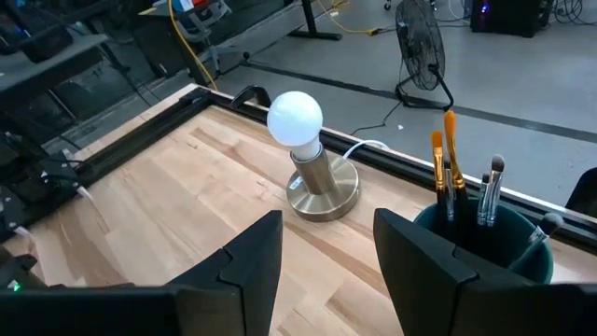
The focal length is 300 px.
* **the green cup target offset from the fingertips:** Right 0.130 m, down 0.060 m, forward 0.082 m
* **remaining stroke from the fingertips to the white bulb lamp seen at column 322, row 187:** 0.245 m
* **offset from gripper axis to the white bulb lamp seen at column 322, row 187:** Right 0.011 m, down 0.098 m
